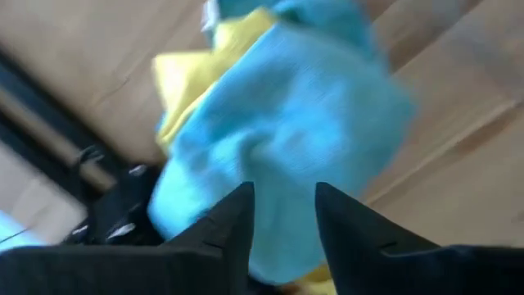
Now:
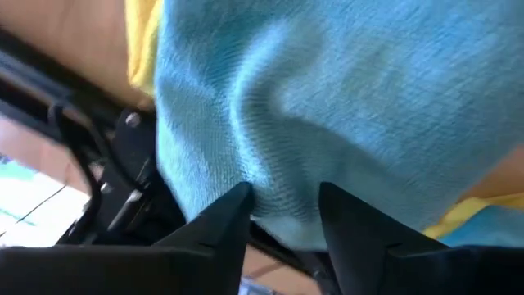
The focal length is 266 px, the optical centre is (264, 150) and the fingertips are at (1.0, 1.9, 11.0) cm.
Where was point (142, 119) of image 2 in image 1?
[143, 172]
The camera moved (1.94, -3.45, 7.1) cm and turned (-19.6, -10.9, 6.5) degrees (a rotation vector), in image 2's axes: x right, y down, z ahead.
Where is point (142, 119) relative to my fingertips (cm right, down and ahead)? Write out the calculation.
In image 1: (143, 172)
Lens distortion: small
Corrected for the turn = (143, 172) rotated by (19.6, 10.9, -6.5) degrees = (196, 91)
Disparity in x = 196 - 142 = 54 px
Pixels from centre = 196 - 264 = -68 px
Depth = (focal length * move right - pixels from centre * move ahead) / disparity = (266 * 1.94 - (-68) * 7.1) / 54 = (516.04 - (-482.8)) / 54 = 998.84 / 54 = 18.5 cm
Right of the camera = (x - centre x) * depth / focal length = (142 - 264) * 18.5 / 266 = -8.5 cm
Down from the camera = (y - centre y) * depth / focal length = (119 - 150) * 18.5 / 266 = -2.2 cm
Offset = (right, down, depth) - fingertips = (-8.5, -2.2, 18.5) - (1.0, 1.9, 11.0) = (-9.5, -4.1, 7.5) cm
Is that point where the fingertips would close? no
